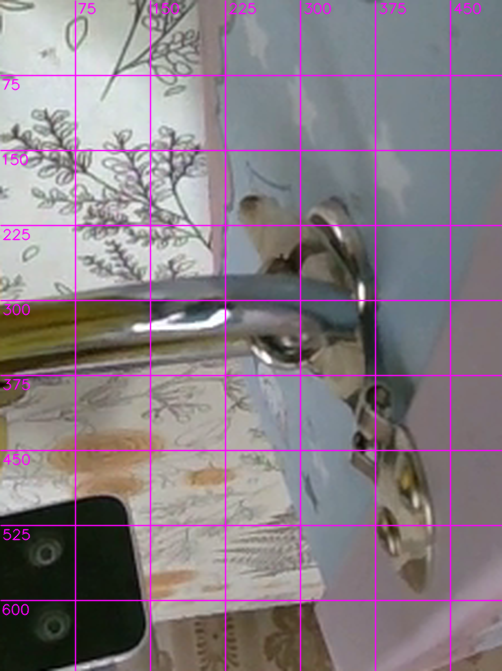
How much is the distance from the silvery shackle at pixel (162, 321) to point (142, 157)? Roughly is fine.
10 centimetres
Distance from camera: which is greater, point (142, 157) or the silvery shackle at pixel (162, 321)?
Point (142, 157)
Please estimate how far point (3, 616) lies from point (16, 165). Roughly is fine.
10 centimetres
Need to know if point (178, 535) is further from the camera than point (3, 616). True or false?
True
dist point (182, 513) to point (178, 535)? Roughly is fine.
4 centimetres
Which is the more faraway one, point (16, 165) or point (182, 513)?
Point (182, 513)
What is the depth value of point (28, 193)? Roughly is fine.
17 centimetres
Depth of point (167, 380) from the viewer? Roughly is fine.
25 centimetres
